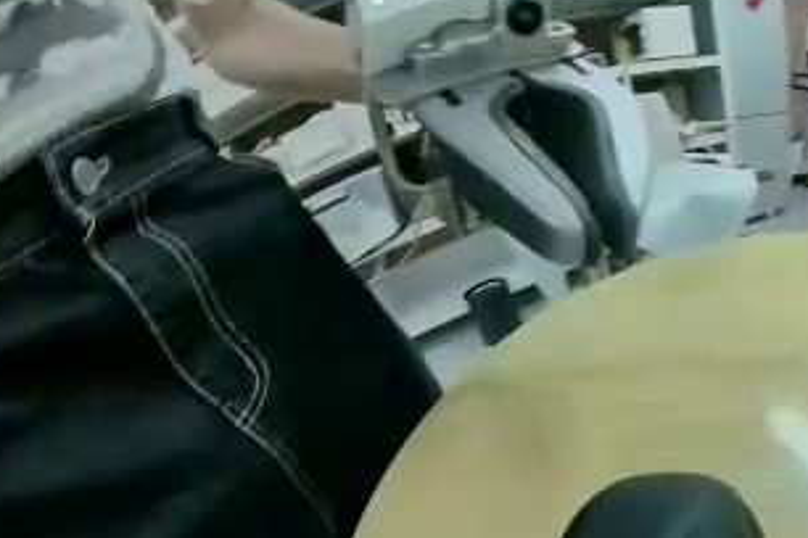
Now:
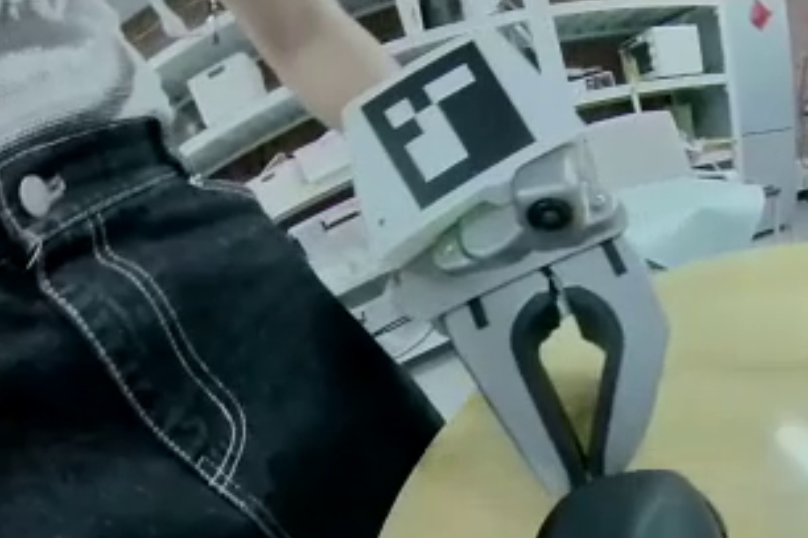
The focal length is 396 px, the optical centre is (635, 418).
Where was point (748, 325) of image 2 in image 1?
[738, 322]
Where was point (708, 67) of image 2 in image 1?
[701, 49]
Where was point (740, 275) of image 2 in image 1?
[731, 268]
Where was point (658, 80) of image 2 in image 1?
[650, 62]
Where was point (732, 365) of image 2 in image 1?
[721, 365]
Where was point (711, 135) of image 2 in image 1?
[704, 118]
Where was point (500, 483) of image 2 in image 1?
[482, 490]
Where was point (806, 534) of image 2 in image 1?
out of view
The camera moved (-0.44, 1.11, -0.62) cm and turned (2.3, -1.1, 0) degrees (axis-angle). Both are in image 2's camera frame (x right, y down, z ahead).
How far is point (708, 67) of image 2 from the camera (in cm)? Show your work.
Same point in image 1: (701, 49)
Lens distortion: too large to triangulate
Depth by eye ≈ 172.6 cm
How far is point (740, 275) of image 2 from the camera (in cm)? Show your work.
Same point in image 1: (731, 268)
Lens distortion: small
With the camera's turn undone = (731, 268) rotated by (-2.3, 1.1, 0) degrees = (738, 285)
Parallax in y = 285 − 275 = 10 px
Pixels from centre = 285 − 418 = -133 px
Depth = (focal length × move down − pixels from centre × move ahead) / parallax = (396 × 1.11 − (-133) × (-0.62)) / 10 = (439.56 − 82.46) / 10 = 357.1 / 10 = 35.7 cm
